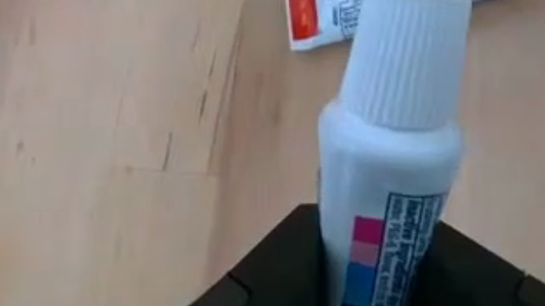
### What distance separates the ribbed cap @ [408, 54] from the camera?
7.5 centimetres.

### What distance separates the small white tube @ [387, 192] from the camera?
8.0 centimetres.

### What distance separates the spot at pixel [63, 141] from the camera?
21.7 centimetres.

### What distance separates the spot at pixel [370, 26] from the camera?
7.7 centimetres.

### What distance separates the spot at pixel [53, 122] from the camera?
22.0 centimetres.

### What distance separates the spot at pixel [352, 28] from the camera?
19.7 centimetres.

